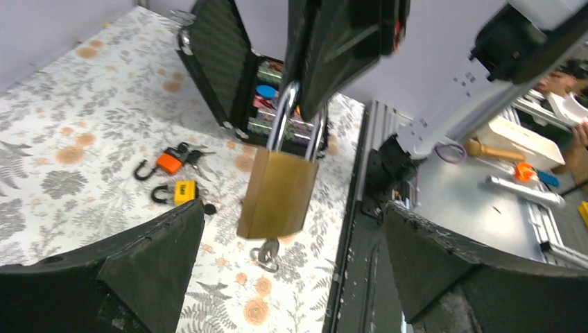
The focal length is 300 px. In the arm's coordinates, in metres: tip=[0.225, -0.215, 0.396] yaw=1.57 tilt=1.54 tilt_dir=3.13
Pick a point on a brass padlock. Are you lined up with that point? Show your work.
Brass padlock: at (276, 200)
Spot straight below the gripper: (277, 232)
Offset right in the picture ≈ -0.005 m
Offset up in the picture ≈ 0.012 m
Picture right, in the arm's axes = (cos(yaw), sin(yaw)) = (cos(1.57), sin(1.57)) = (0.001, 1.000)
Picture up, in the arm's axes = (-sin(yaw), cos(yaw)) = (-1.000, 0.001)
Move = offset right × picture right + offset up × picture up = -0.005 × (0.001, 1.000) + 0.012 × (-1.000, 0.001) = (-0.012, -0.005) m
Target = tip + move = (0.225, -0.215) + (-0.012, -0.005) = (0.213, -0.220) m
Distance to move = √((-0.012)² + (-0.005)²) = 0.013 m
Lined up (within 0.02 m)? 0.013 < 0.02, so yes
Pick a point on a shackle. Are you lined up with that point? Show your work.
Shackle: at (286, 102)
Spot straight below the gripper: (277, 232)
Offset right in the picture ≈ -0.009 m (measured in the arm's xy plane; from this camera angle, the point appears right of the landing spot)
Offset up in the picture ≈ 0.055 m
Picture right, in the arm's axes = (cos(yaw), sin(yaw)) = (cos(1.57), sin(1.57)) = (0.001, 1.000)
Picture up, in the arm's axes = (-sin(yaw), cos(yaw)) = (-1.000, 0.001)
Move = offset right × picture right + offset up × picture up = -0.009 × (0.001, 1.000) + 0.055 × (-1.000, 0.001) = (-0.055, -0.009) m
Target = tip + move = (0.225, -0.215) + (-0.055, -0.009) = (0.170, -0.224) m
Distance to move = √((-0.055)² + (-0.009)²) = 0.056 m
Lined up (within 0.02 m)? 0.056 ≥ 0.02, so no
